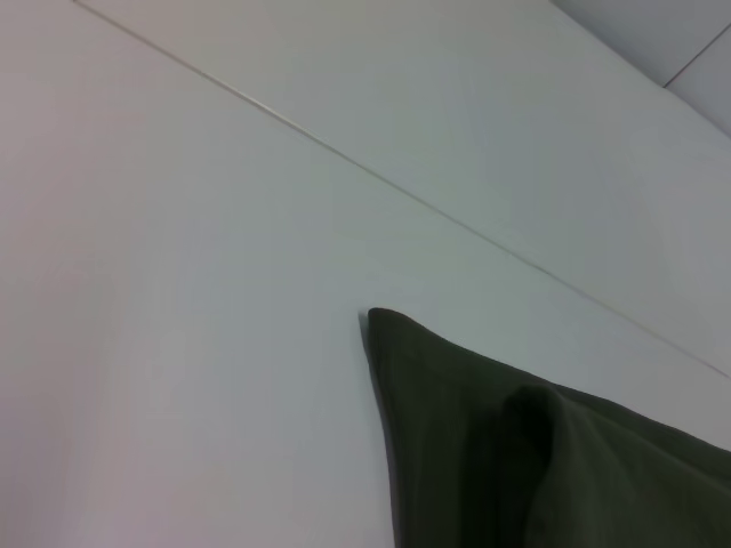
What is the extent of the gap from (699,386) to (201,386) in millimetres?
320

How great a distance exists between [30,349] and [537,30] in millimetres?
677

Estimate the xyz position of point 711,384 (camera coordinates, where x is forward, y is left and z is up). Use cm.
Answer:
(42.1, -21.1, -6.3)

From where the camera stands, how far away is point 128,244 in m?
0.221

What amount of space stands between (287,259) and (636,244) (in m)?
0.327

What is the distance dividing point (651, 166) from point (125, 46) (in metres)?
0.523

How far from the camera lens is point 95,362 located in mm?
189

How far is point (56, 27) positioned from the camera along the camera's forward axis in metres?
0.268

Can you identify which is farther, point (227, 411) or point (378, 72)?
point (378, 72)

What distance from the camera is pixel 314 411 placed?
0.223 metres

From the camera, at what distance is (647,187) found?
60.2 centimetres

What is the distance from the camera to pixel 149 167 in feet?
0.819

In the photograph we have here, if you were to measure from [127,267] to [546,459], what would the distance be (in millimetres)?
165

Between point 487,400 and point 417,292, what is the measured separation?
55 mm

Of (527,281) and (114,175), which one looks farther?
(527,281)

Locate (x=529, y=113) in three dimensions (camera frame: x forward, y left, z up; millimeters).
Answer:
(542, -133, 128)

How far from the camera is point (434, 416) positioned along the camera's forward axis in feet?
0.831

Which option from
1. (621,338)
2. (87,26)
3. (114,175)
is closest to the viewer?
(114,175)

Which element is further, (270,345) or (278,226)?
(278,226)

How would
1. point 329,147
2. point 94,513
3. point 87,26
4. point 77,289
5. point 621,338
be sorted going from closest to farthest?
point 94,513 → point 77,289 → point 87,26 → point 329,147 → point 621,338

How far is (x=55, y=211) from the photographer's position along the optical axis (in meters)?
0.213

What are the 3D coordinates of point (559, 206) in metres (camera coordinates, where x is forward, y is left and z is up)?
(0.458, -0.132, 0.048)

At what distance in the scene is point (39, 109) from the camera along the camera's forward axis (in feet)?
0.774
